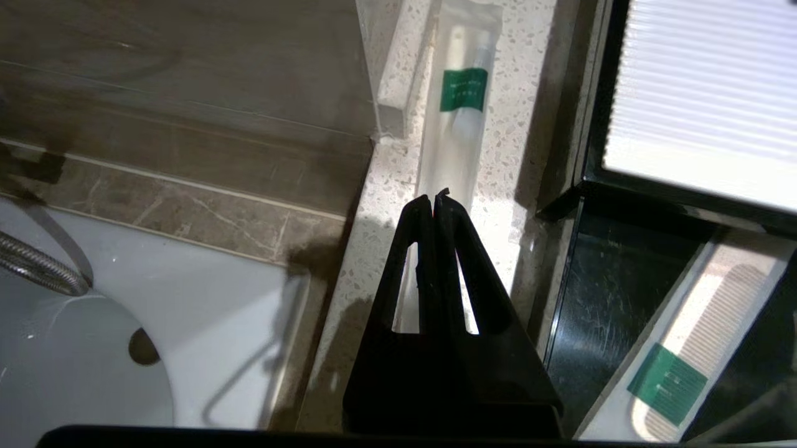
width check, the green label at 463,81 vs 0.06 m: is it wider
No
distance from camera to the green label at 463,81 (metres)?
0.24 m
